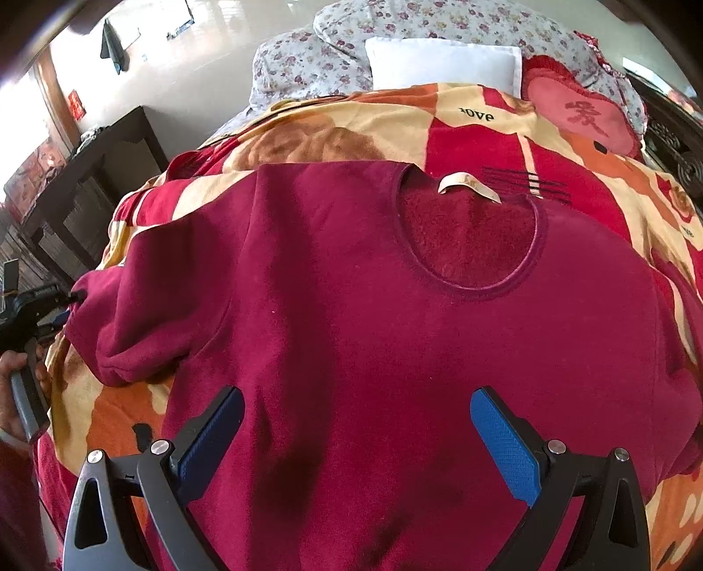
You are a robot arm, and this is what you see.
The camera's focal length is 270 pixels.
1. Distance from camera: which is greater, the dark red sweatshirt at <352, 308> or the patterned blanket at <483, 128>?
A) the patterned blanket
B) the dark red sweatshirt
A)
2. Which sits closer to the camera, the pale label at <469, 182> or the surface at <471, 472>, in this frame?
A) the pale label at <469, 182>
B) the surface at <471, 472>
B)
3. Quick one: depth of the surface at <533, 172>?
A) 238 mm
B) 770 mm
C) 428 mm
A)
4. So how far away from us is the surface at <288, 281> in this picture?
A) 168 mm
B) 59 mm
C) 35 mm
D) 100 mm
A)
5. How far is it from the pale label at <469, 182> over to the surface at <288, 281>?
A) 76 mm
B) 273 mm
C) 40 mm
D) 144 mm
D)
